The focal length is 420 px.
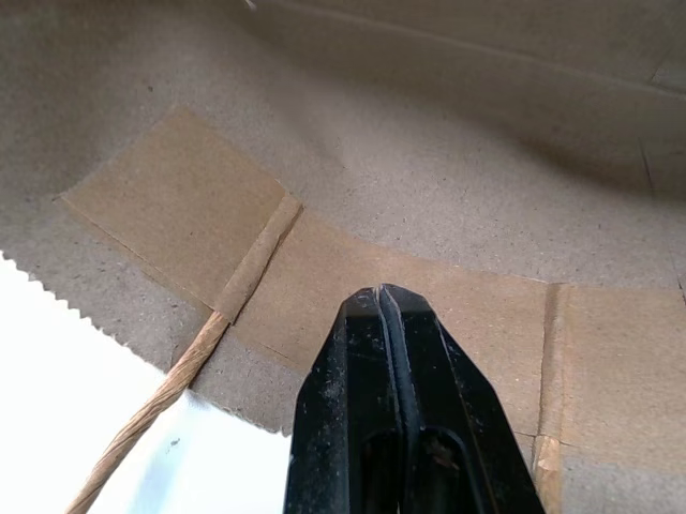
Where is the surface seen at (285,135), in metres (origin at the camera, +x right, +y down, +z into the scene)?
(-0.019, -0.045, 0.158)

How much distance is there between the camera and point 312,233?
0.141 meters

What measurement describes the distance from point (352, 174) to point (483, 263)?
0.186ft

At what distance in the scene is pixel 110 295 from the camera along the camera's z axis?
0.113 metres

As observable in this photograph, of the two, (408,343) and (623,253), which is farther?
(623,253)

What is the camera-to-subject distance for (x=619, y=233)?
0.144 m

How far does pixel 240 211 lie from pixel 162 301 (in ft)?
0.124

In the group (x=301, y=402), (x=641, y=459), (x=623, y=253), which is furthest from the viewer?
(x=623, y=253)

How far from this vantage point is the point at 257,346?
0.375ft

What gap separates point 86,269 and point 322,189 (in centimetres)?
7.8

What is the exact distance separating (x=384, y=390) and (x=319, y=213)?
91mm

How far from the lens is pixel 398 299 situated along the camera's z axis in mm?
84

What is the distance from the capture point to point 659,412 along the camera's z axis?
4.17 inches

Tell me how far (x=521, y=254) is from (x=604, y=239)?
0.030 metres

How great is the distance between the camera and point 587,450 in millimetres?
100

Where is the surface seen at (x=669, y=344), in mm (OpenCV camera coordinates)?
(94, 25, 118)

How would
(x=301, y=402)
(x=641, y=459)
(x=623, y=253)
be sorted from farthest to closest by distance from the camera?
(x=623, y=253), (x=641, y=459), (x=301, y=402)

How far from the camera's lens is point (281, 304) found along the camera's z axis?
122mm

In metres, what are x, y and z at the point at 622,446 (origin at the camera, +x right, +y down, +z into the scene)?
(0.069, 0.046, 0.101)

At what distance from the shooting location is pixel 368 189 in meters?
0.153

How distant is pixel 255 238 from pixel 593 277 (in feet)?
0.351

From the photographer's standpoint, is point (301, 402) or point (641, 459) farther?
point (641, 459)

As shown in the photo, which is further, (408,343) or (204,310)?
(204,310)
